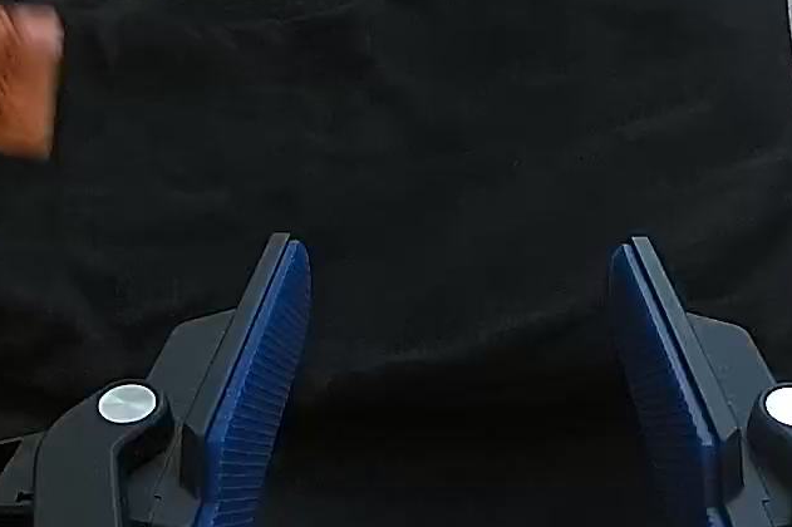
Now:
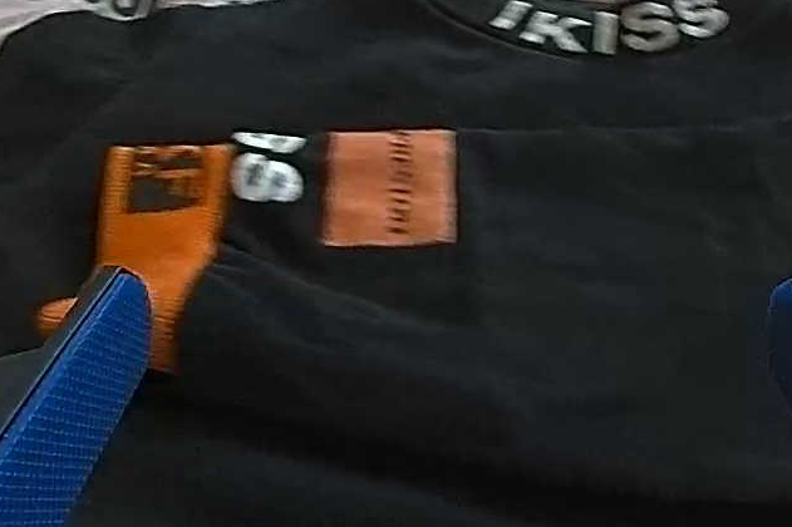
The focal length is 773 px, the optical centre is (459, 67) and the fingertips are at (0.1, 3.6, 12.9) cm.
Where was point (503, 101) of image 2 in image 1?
[125, 24]
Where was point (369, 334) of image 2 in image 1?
out of view
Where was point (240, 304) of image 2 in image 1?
out of view
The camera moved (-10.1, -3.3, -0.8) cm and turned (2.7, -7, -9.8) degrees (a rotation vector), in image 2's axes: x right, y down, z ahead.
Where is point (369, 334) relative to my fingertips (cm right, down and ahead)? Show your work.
Same point in image 1: out of view, so can't triangulate
Depth ≈ 20.2 cm
Right of the camera ≈ -2.5 cm
Down from the camera ≈ 7.3 cm
Offset = (right, down, depth) − fingertips = (-2.5, 7.3, 20.2) − (0.1, 3.6, 12.9) = (-2.6, 3.7, 7.3) cm
Is that point where the fingertips would close? no
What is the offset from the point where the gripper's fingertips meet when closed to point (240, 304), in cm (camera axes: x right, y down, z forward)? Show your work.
Same point in image 1: out of view, so can't triangulate
Depth ≈ 20.2 cm
Right of the camera ≈ -6.1 cm
Down from the camera ≈ 6.6 cm
Offset = (right, down, depth) − fingertips = (-6.1, 6.6, 20.2) − (0.1, 3.6, 12.9) = (-6.2, 3.0, 7.3) cm
Is that point where the fingertips would close? no
